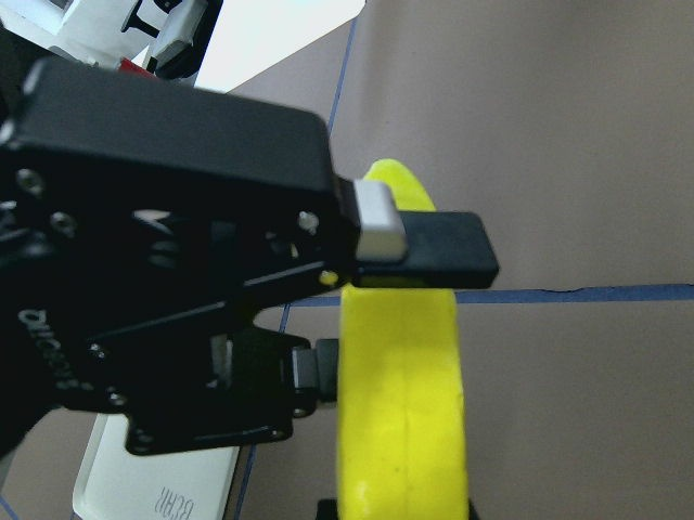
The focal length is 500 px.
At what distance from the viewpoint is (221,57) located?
1223mm

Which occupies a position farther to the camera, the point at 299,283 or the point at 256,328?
the point at 256,328

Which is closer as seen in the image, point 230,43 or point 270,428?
point 270,428

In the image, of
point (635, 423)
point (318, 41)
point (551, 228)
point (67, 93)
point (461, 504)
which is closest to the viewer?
point (67, 93)

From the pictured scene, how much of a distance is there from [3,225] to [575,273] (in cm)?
32.2

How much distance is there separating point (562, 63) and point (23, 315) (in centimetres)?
41.6

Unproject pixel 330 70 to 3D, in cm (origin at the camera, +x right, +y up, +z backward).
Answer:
(-2.4, 25.0, -66.7)

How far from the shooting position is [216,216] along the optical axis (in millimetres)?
107

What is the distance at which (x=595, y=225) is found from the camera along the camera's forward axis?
0.339 meters

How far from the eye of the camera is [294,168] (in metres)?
0.107

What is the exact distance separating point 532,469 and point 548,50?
12.98 inches

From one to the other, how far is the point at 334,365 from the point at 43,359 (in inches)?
3.73

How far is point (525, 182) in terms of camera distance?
1.283 ft

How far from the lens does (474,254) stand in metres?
0.131

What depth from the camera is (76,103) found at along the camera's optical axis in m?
0.099

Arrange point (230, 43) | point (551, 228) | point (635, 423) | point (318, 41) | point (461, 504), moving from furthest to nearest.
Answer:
point (230, 43), point (318, 41), point (551, 228), point (635, 423), point (461, 504)

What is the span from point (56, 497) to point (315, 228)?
91.8 cm

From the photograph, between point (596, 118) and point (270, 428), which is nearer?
point (270, 428)

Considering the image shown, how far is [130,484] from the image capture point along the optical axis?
64.9 centimetres

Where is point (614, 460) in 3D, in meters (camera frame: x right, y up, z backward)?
(0.151, -0.115, -0.284)

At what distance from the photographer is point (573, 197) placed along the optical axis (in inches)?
14.09

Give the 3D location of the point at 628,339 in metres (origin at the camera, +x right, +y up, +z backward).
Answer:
(0.168, -0.049, -0.301)

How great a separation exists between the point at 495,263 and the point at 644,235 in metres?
0.238
